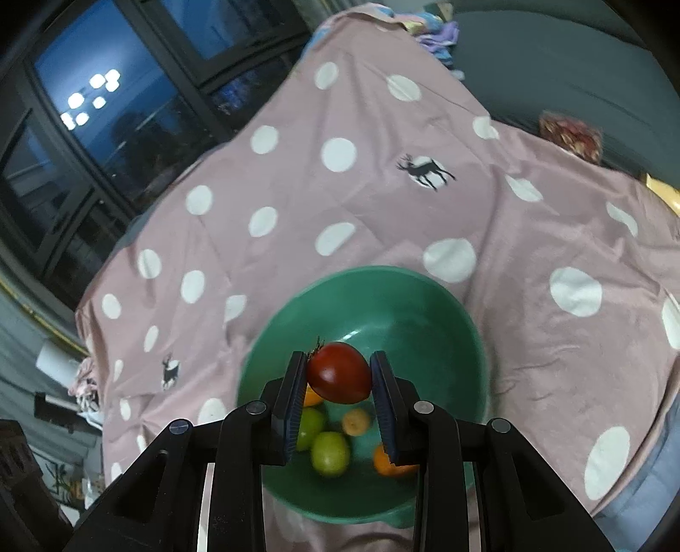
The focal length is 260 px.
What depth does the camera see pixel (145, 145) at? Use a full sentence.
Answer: Looking through the camera, pixel (145, 145) is about 81.9 cm away.
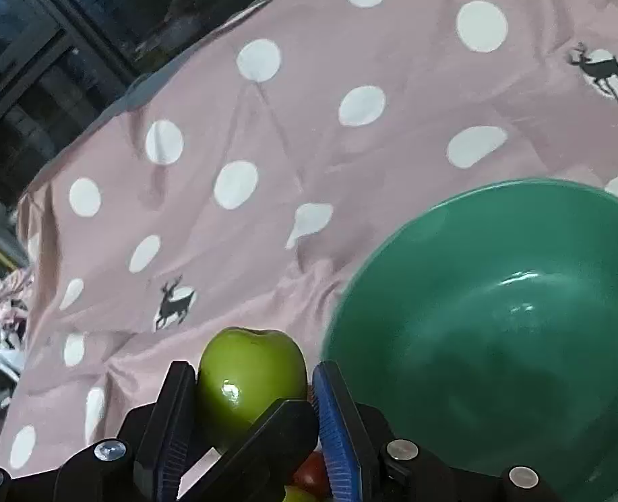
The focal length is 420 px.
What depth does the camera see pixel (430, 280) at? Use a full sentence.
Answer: Looking through the camera, pixel (430, 280) is about 27.5 cm away.
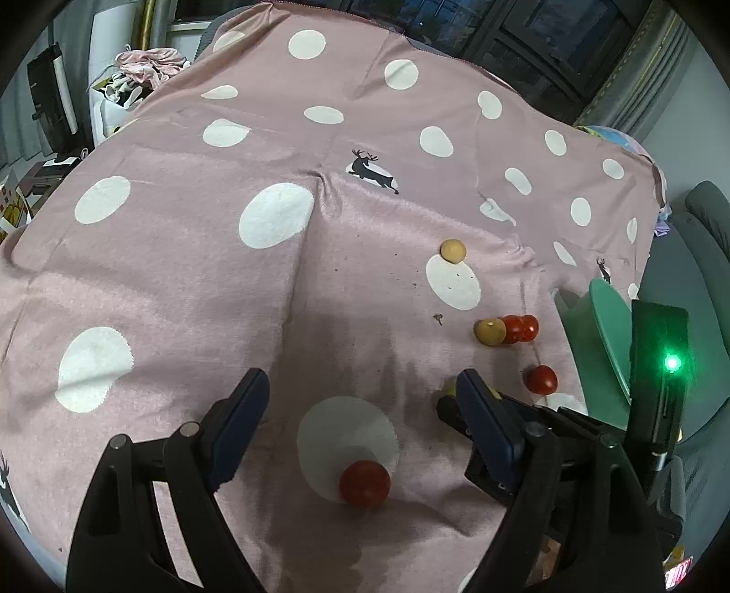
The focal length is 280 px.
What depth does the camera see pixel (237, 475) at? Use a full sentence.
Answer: Looking through the camera, pixel (237, 475) is about 10.1 cm away.
